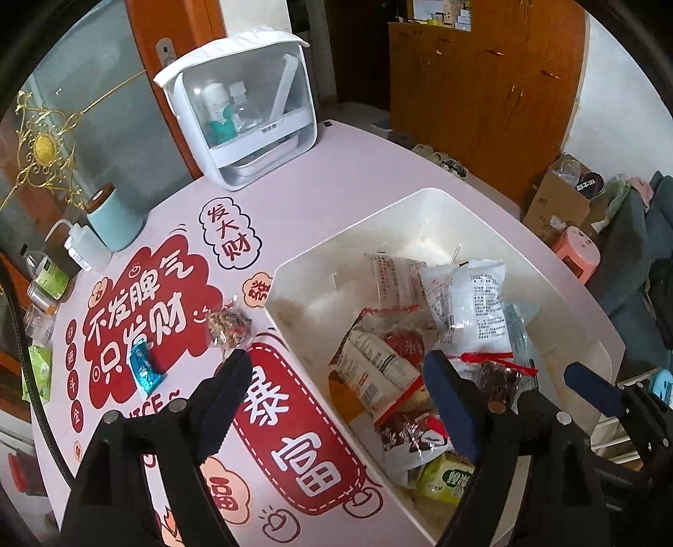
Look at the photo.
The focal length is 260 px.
Query: Which one is closer up, the spot at pixel (439, 198) or the spot at pixel (125, 193)?
Result: The spot at pixel (439, 198)
Query: Estimate, in the real 3D scene, the distance from the spot at pixel (294, 85) to the spot at pixel (125, 193). Report lengths in mm.
Result: 478 mm
Query: Depth reading at the spot at pixel (231, 369), in mm?
Result: 95 mm
